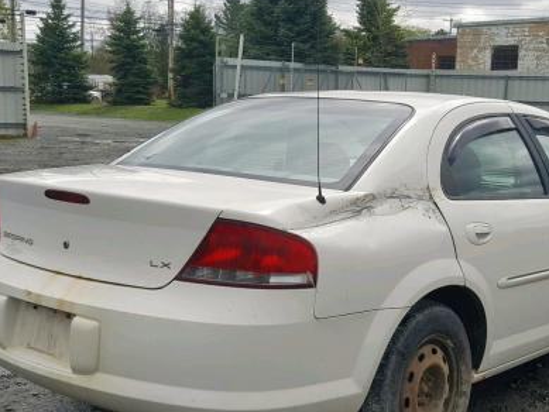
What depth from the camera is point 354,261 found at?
3019 mm

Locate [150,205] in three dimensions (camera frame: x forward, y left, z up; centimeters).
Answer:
(301, 43, 0)

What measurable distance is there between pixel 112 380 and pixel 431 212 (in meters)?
1.43

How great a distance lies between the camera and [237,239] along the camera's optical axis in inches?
114

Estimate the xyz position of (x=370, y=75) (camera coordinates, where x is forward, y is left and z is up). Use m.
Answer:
(32.49, -3.57, 4.85)

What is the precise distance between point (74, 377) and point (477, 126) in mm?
2189

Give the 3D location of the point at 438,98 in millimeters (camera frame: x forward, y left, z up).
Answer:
(4128, -774, 509)

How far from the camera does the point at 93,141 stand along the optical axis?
80.2 feet

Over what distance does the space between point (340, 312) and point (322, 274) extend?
165mm

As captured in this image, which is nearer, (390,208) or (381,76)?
(390,208)

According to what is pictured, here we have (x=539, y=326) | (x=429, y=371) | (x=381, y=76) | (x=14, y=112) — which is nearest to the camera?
(x=429, y=371)

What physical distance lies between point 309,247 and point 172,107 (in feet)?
153

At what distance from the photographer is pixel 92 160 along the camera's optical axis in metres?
18.1

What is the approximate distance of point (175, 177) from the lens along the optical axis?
11.4 feet

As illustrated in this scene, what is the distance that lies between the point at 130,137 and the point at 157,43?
45.9 meters

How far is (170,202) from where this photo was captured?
2.99 meters

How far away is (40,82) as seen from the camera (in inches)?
2226

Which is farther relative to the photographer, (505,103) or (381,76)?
(381,76)

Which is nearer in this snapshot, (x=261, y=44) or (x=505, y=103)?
(x=505, y=103)

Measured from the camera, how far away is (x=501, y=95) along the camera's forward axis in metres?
31.4

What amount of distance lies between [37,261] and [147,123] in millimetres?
35722

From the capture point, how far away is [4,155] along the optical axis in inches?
741

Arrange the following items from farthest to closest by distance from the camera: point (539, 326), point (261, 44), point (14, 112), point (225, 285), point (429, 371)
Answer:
1. point (261, 44)
2. point (14, 112)
3. point (539, 326)
4. point (429, 371)
5. point (225, 285)
